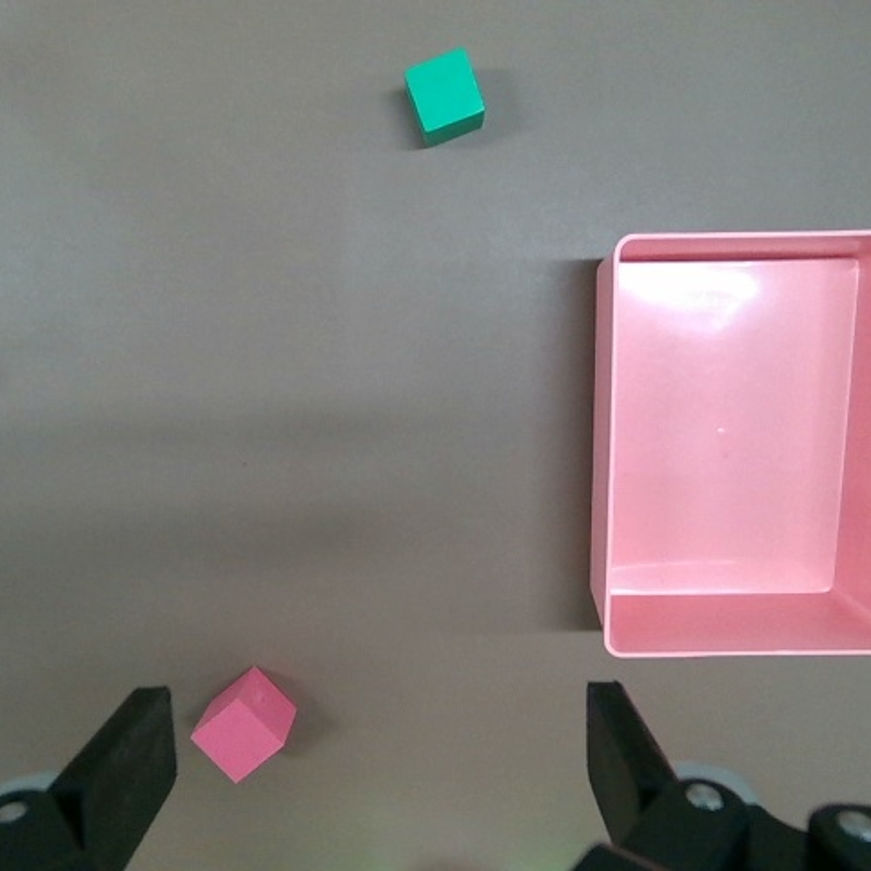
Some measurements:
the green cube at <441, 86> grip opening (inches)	2.0
